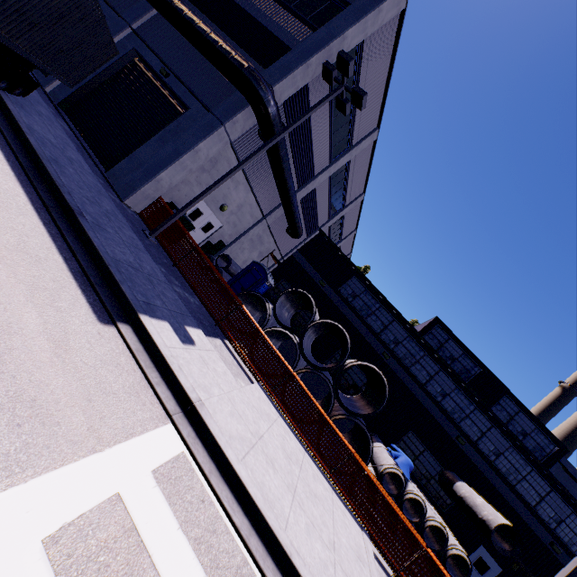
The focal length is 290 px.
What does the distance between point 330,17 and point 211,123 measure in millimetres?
7225

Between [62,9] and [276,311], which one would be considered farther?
[276,311]

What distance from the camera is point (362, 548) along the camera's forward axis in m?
7.15

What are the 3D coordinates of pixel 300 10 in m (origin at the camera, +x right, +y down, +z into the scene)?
(0.55, -12.51, 12.98)

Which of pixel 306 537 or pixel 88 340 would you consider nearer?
pixel 88 340

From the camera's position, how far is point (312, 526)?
559cm

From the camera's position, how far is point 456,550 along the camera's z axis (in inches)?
416

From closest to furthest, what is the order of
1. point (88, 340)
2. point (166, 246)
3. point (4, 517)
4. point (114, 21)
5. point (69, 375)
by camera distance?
point (4, 517), point (69, 375), point (88, 340), point (166, 246), point (114, 21)

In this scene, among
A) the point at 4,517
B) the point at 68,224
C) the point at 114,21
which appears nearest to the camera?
the point at 4,517

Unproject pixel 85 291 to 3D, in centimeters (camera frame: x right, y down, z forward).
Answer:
(-355, 6, 504)

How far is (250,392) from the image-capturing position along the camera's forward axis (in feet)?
26.5

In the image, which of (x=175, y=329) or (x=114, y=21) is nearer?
(x=175, y=329)

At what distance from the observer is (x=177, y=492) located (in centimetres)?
366

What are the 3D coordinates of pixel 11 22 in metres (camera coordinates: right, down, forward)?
(-5.81, -5.57, 6.05)

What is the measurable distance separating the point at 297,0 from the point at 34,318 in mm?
16852

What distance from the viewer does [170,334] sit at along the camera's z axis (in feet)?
20.4

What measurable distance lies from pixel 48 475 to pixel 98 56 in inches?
545

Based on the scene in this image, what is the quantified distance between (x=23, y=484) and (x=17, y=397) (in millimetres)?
839

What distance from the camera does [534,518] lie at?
1498cm

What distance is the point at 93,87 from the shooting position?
13758 millimetres

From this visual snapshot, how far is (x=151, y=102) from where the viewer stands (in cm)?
1312

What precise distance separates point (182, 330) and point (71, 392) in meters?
3.61

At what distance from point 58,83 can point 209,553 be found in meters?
19.2
